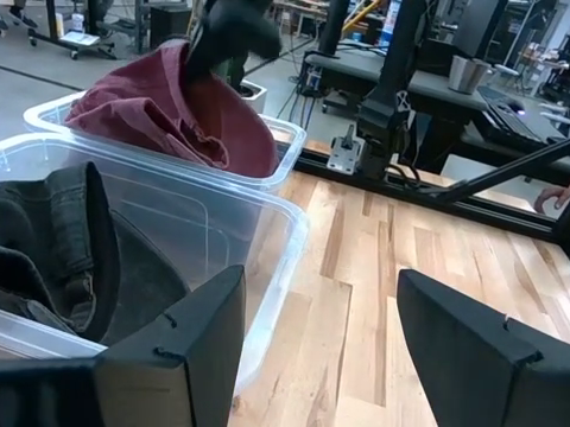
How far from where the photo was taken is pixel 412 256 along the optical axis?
560 mm

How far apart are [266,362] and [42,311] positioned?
0.215m

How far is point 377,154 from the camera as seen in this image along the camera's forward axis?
70.1cm

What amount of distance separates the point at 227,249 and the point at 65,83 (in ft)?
11.745

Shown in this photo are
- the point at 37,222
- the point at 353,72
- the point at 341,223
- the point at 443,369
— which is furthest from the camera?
the point at 353,72

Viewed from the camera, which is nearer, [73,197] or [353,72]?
[73,197]

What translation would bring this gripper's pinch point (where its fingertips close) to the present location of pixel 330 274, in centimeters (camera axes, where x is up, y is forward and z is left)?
(-5.8, 37.9, -4.6)

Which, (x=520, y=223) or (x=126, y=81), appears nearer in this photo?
(x=126, y=81)

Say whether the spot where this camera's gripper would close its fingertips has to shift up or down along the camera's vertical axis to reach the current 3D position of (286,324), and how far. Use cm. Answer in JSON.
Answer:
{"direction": "down", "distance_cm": 9.7}

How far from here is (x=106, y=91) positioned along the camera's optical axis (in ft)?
1.202

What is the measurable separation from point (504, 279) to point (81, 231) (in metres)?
0.549

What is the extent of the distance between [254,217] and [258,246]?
28 millimetres

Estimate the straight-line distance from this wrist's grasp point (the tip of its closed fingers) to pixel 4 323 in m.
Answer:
0.152

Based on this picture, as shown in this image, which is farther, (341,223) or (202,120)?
(341,223)

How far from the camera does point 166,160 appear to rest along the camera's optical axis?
0.337 m

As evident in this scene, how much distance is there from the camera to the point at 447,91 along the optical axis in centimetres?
94.1

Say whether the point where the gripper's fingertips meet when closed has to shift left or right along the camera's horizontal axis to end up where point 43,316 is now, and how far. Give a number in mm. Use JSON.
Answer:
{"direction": "left", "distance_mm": 132}

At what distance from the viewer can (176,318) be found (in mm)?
73

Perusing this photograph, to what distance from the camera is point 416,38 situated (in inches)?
23.35

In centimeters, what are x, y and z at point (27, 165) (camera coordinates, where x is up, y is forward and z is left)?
(4.0, 32.3, 21.5)

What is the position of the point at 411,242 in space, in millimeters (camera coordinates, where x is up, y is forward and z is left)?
(-45, 592, -196)

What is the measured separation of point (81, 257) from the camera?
0.995 ft

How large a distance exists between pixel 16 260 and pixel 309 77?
0.980 meters

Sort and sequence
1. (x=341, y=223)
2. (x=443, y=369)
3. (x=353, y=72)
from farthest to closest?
(x=353, y=72)
(x=341, y=223)
(x=443, y=369)

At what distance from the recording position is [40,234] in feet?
1.013

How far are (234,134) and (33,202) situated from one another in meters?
0.182

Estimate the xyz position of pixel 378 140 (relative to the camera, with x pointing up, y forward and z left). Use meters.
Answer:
(0.130, 0.683, -0.166)
